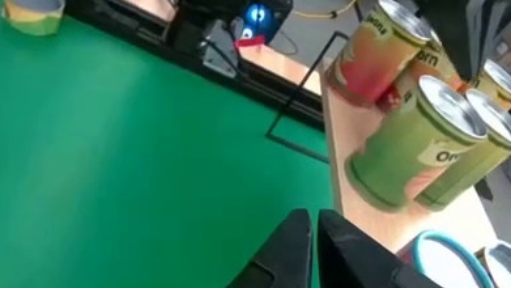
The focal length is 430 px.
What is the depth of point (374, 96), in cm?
46.4
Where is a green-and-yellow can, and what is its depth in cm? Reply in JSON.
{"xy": [33, 3], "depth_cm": 49.6}
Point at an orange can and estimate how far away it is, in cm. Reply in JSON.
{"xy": [384, 43], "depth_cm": 42.0}
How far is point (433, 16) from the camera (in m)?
0.314
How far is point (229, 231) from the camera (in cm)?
46.0
